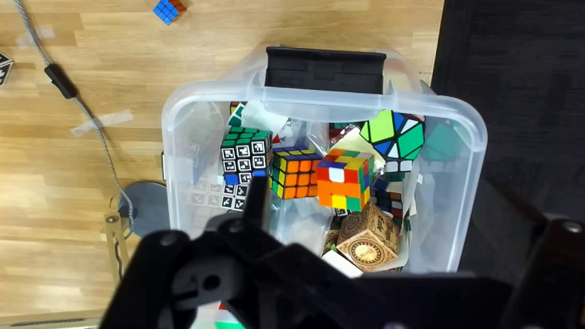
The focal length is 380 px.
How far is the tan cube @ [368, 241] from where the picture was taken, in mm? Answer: 491 millimetres
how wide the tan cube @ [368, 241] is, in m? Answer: 0.08 metres
